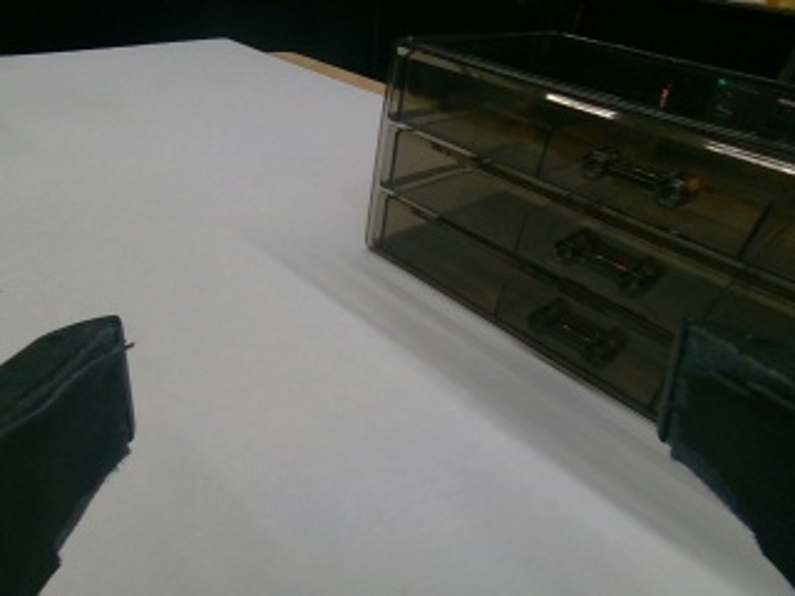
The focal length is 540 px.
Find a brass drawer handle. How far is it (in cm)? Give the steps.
Pixel: (634, 271)
Edges: (561, 238), (653, 282)
Span in pixels = √((653 - 561)² + (282 - 238)²) = 102 px
Physical span ≈ 3.4 cm
Depth = focal length × physical span / span in pixels = 540 × 3.4 / 102 = 18.0 cm
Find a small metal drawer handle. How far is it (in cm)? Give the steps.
Pixel: (597, 341)
Edges: (541, 308), (615, 353)
Span in pixels = √((615 - 541)² + (353 - 308)²) = 87 px
Physical span ≈ 3.2 cm
Depth = focal length × physical span / span in pixels = 540 × 3.2 / 87 = 19.9 cm
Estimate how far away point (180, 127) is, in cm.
41.3
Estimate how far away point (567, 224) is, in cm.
20.2
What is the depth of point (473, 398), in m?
0.205
